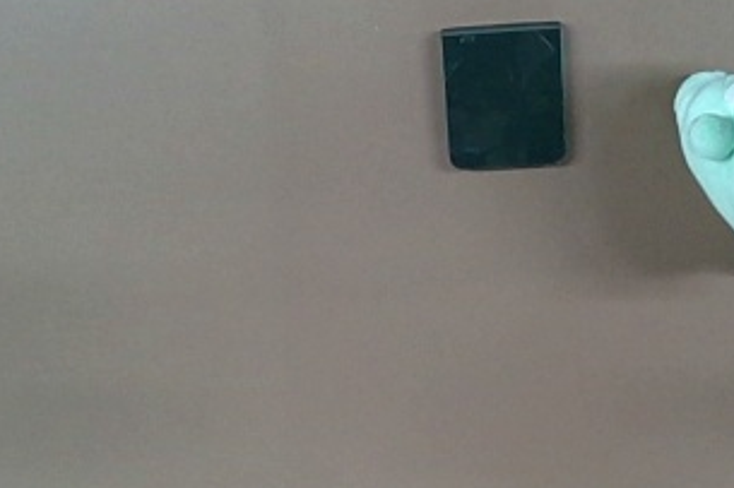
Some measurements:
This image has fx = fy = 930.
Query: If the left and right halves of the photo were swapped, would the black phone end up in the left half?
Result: Yes
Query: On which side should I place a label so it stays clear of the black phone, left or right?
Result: Left
